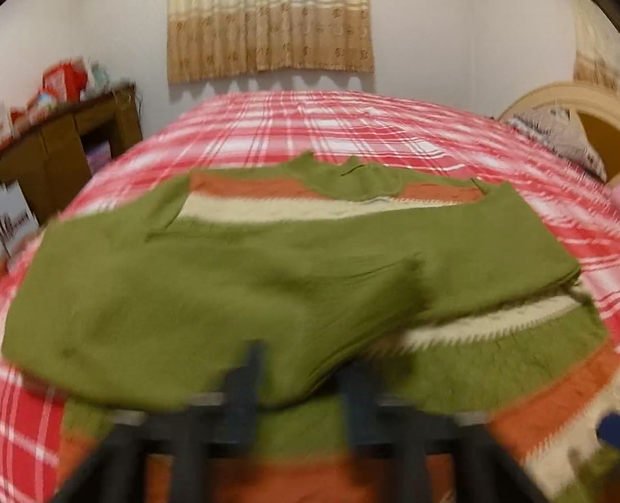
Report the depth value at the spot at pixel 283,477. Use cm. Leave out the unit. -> 8
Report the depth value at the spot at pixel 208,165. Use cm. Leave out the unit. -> 34
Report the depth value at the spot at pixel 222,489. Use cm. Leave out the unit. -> 8
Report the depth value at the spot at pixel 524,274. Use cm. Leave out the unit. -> 17
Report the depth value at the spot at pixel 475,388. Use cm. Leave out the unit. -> 12
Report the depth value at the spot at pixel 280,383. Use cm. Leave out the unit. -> 12
